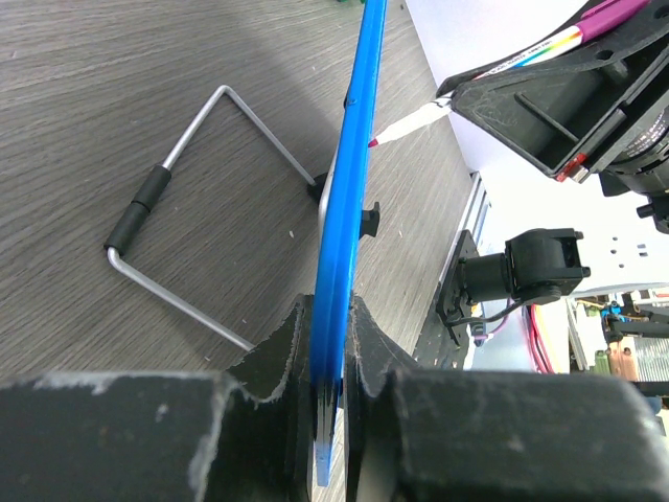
1. left/right distance from the fingertips to the marker at (609, 15)
No need to be exact.
15 cm to the right.
2. How far ahead, along the approach direction, is the marker at (609, 15) from the gripper fingers? No need to be exact.
16 cm.
